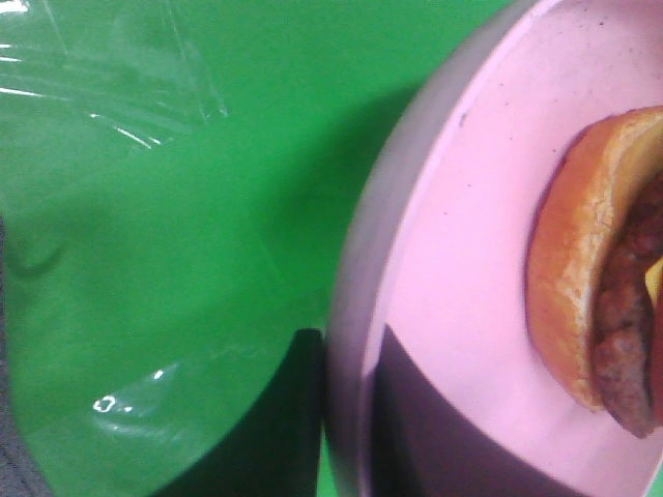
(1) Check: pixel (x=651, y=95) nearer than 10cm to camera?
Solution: no
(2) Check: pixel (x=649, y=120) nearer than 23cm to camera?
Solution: yes
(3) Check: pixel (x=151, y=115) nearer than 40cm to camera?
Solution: yes
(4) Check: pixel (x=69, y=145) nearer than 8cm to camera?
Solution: no
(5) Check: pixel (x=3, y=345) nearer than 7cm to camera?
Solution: no
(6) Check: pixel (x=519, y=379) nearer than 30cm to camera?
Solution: yes
